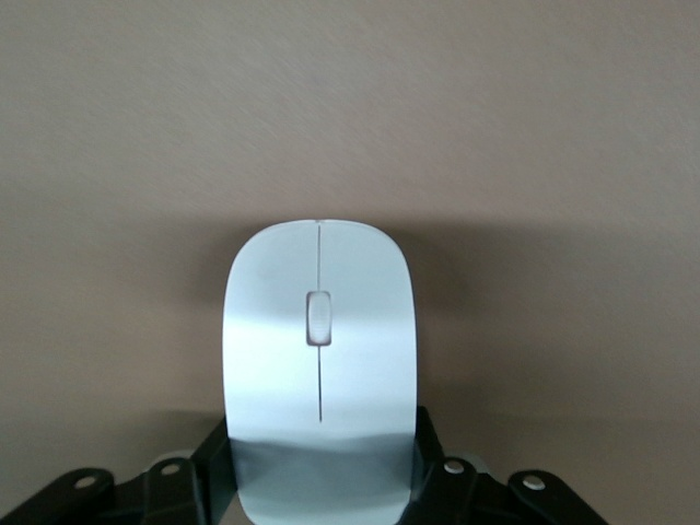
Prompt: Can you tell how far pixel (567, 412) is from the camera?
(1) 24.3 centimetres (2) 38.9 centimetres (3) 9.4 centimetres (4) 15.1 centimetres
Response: (4)

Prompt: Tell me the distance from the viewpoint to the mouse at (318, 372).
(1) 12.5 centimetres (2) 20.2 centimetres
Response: (1)

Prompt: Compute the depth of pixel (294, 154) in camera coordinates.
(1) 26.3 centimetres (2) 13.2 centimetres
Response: (2)

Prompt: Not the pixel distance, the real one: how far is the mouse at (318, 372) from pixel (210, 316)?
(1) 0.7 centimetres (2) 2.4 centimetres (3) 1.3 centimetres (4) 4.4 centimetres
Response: (4)

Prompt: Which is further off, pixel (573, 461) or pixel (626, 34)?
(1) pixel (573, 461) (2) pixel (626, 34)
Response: (1)

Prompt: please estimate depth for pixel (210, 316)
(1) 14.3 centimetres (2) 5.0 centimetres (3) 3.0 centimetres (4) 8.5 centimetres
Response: (1)

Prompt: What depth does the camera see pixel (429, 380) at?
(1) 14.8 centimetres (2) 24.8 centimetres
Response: (1)

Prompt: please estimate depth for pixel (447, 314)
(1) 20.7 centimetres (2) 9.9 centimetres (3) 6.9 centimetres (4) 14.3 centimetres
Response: (4)

